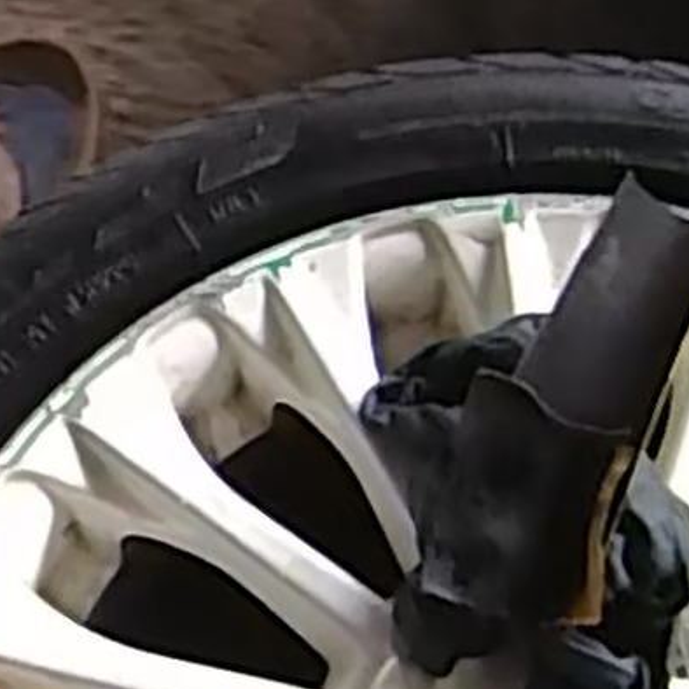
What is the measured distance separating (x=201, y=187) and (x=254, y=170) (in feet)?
0.066

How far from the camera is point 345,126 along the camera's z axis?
1.684 ft

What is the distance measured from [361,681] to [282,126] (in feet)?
0.697

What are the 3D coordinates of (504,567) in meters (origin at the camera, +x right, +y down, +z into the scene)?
(0.047, 0.066, 0.399)

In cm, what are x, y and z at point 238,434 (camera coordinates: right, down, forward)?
(-3.9, 3.4, 50.5)

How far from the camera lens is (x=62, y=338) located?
1.523 ft

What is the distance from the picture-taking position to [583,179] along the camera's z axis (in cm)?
50.6

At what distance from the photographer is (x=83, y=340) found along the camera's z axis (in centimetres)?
46.7

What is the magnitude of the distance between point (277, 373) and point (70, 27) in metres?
0.405

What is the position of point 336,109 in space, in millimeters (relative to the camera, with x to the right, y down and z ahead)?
(-3, -86, 518)

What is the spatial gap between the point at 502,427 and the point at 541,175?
0.135 m

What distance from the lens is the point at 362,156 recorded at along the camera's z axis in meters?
0.506

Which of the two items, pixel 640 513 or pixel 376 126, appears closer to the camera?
pixel 640 513

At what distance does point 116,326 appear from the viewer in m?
0.471

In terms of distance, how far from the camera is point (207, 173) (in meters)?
0.503

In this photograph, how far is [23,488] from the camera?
17.64 inches

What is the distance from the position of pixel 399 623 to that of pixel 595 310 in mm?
113

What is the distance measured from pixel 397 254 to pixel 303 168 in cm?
4.6

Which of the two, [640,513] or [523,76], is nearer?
[640,513]

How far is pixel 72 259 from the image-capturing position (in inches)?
18.91
